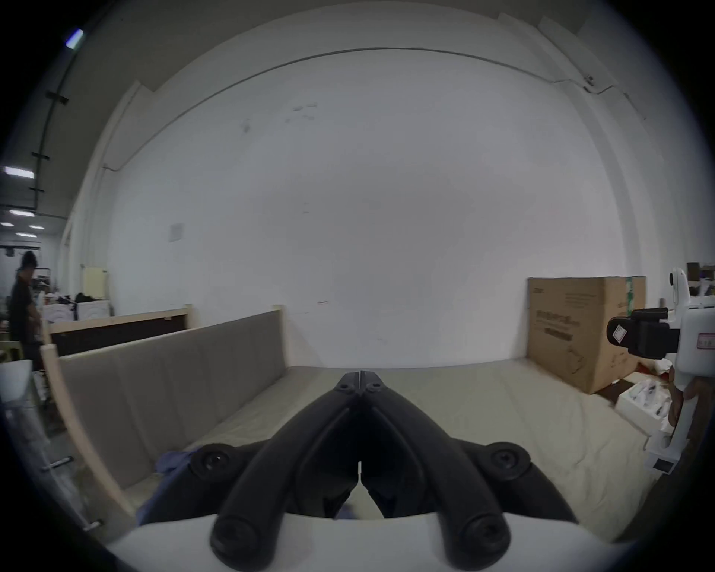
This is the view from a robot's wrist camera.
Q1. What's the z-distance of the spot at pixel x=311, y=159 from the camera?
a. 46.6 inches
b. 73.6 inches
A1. a.

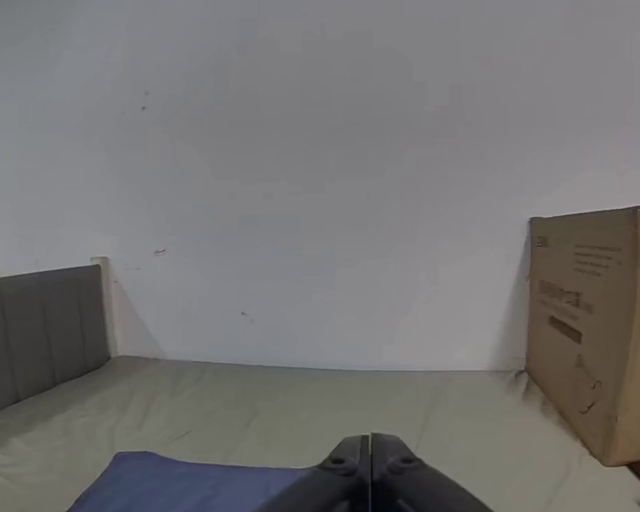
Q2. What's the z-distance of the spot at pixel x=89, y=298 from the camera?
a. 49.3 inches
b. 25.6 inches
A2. a.

